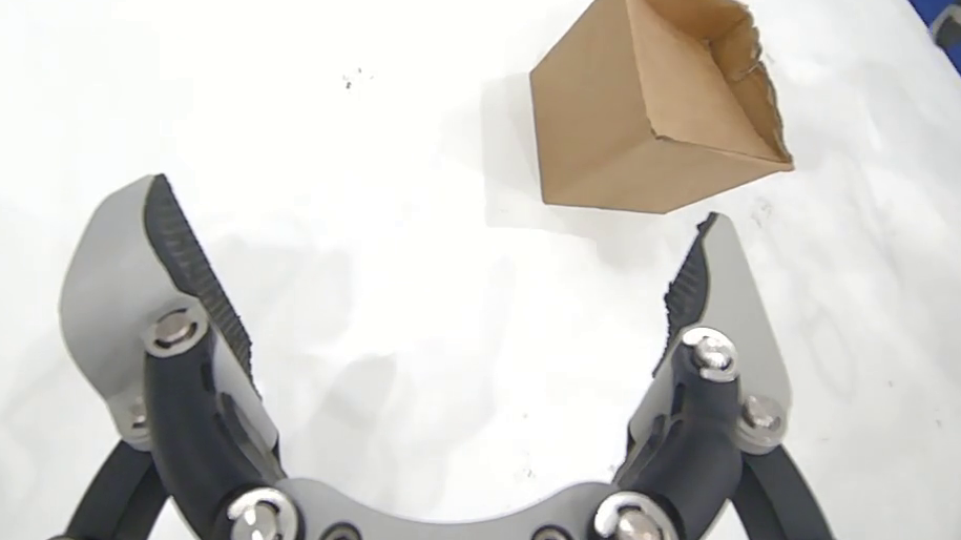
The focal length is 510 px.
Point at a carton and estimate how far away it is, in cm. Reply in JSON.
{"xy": [651, 127], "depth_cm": 19.4}
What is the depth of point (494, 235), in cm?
24.2
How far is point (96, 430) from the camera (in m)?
0.17
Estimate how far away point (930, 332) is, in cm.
33.9
